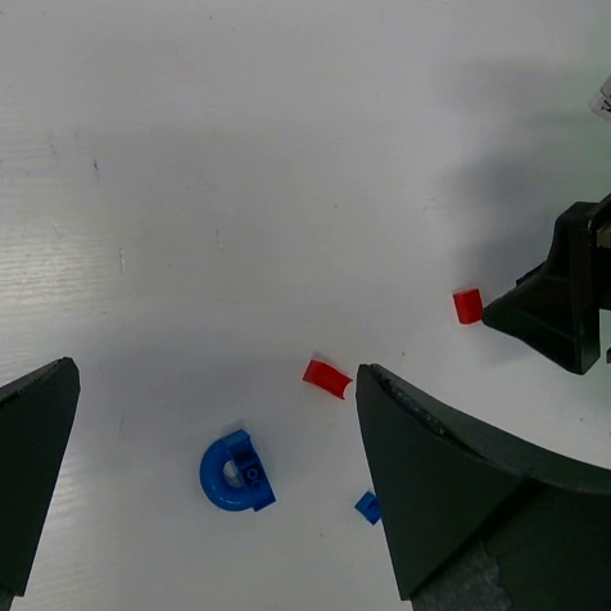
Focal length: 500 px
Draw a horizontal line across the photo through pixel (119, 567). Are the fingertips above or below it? above
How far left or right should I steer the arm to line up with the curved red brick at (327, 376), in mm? right 68 mm
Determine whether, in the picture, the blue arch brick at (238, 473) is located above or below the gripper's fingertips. below
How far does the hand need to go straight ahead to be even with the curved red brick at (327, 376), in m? roughly 0.104 m
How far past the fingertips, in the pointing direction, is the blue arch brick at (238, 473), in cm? roughly 4.3 cm
